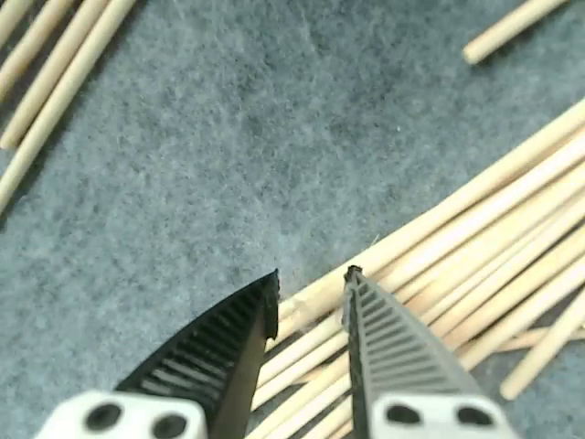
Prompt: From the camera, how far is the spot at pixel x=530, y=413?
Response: Around 5.8 inches.

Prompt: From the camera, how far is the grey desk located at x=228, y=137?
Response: Around 5.4 inches.

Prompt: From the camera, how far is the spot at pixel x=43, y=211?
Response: Around 6.2 inches.

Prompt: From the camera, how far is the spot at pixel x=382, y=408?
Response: Around 2.8 inches.

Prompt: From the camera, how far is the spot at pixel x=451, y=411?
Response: Around 2.7 inches.

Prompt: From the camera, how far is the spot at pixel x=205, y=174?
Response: Around 5.6 inches.

